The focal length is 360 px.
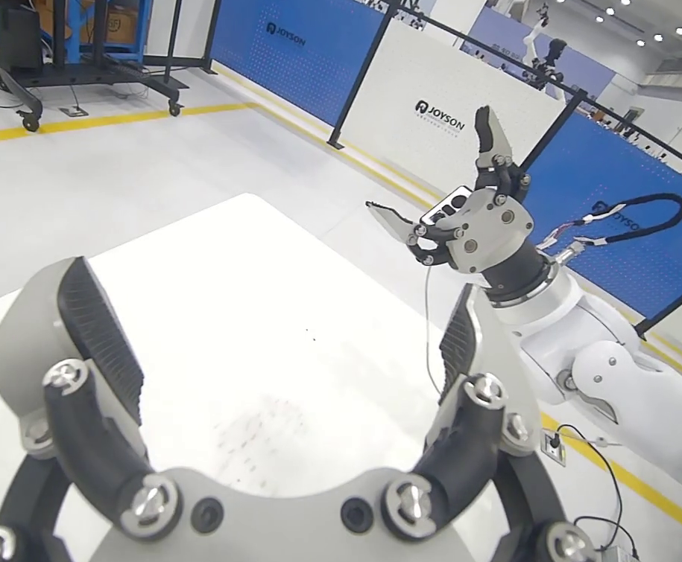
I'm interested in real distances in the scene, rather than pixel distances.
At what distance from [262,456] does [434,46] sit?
292.4 centimetres

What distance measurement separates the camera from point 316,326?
1.752ft

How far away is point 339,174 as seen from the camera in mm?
2698

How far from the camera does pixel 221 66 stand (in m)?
3.173

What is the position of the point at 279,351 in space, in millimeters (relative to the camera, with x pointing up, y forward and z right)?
(-93, 466, -80)

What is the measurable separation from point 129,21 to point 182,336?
9.940ft

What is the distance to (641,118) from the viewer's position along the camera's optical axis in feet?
19.599

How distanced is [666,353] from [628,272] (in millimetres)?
806

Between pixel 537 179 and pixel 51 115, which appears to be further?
pixel 537 179

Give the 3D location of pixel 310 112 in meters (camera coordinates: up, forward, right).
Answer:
(1.464, 3.037, -0.259)

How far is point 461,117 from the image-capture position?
2.695 m

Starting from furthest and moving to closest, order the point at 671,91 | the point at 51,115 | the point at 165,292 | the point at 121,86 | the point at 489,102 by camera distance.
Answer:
the point at 671,91
the point at 489,102
the point at 121,86
the point at 51,115
the point at 165,292

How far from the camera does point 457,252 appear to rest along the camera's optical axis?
33.3cm

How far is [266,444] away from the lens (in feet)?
1.221

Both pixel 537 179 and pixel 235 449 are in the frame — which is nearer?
pixel 235 449

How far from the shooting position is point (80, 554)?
0.239 metres

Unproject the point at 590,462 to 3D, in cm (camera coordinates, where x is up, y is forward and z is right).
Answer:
(-79.6, 166.8, 109.2)

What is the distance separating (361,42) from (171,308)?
2.901 metres

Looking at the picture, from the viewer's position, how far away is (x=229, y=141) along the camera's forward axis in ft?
7.564

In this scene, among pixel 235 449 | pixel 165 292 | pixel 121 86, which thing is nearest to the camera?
pixel 235 449

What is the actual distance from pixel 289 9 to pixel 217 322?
10.252 ft

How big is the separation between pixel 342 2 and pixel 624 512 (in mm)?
3382

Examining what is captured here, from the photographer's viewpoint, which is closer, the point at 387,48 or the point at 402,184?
the point at 387,48
